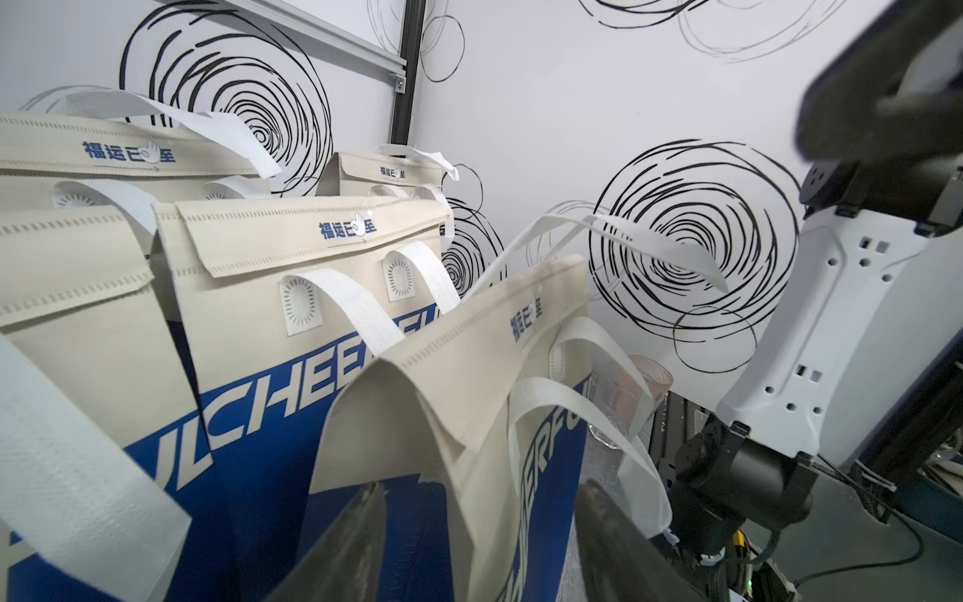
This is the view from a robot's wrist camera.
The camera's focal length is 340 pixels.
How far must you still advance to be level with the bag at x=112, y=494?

around 6 millimetres

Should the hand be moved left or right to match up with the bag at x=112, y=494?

left

